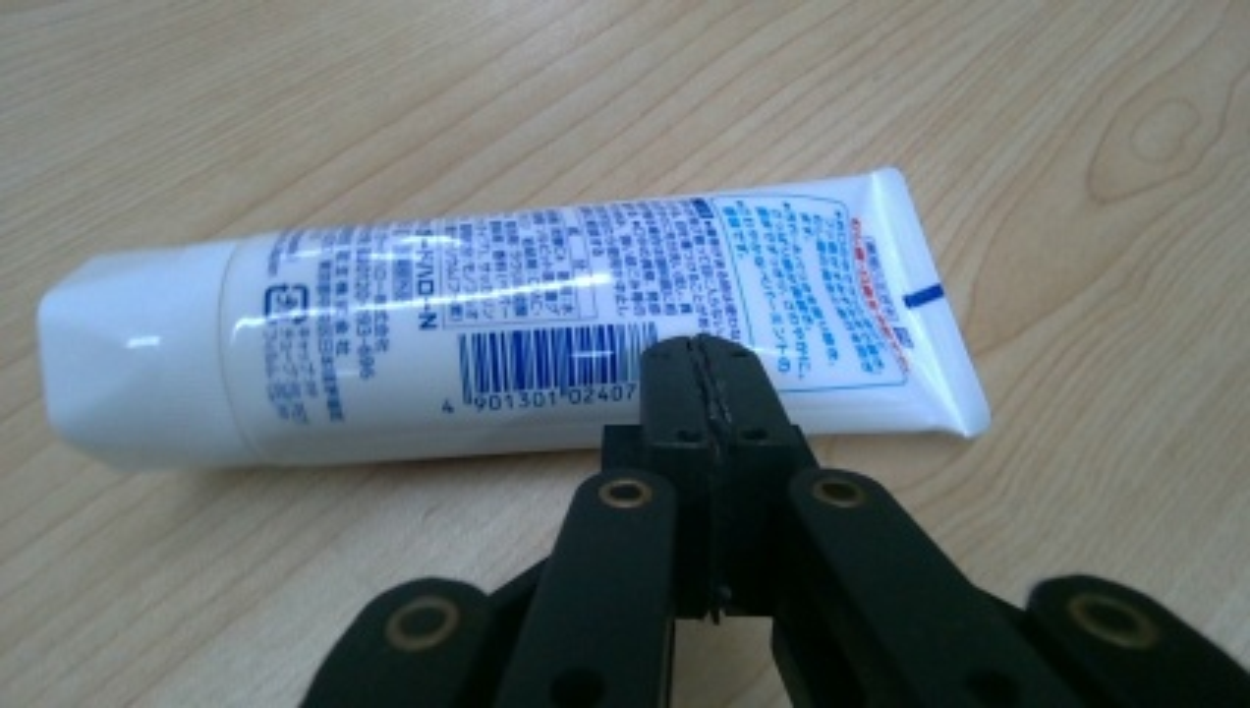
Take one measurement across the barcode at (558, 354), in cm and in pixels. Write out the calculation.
True size ≈ 1.1 cm
Endpoints: (556, 329), (562, 390)
Size in pixels = √((562 − 556)² + (390 − 329)²) = 61 px
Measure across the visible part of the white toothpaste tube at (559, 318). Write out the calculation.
True size ≈ 15.9 cm
Endpoints: (43, 341), (944, 301)
Size in pixels = √((944 − 43)² + (341 − 301)²) = 902 px
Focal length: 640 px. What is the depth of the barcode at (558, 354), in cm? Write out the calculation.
Depth = focal length × true size ÷ size in pixels = 640 × 1.1 ÷ 61 = 11.5 cm
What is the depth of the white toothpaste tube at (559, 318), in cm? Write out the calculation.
Depth = focal length × true size ÷ size in pixels = 640 × 15.9 ÷ 902 = 11.3 cm
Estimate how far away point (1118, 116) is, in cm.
16.0
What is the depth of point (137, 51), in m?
0.164
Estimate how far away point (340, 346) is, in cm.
10.6
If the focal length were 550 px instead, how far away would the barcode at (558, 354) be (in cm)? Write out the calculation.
Depth = focal length × true size ÷ size in pixels = 550 × 1.1 ÷ 61 = 9.9 cm
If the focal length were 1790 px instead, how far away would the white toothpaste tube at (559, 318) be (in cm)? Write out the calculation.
Depth = focal length × true size ÷ size in pixels = 1790 × 15.9 ÷ 902 = 31.6 cm
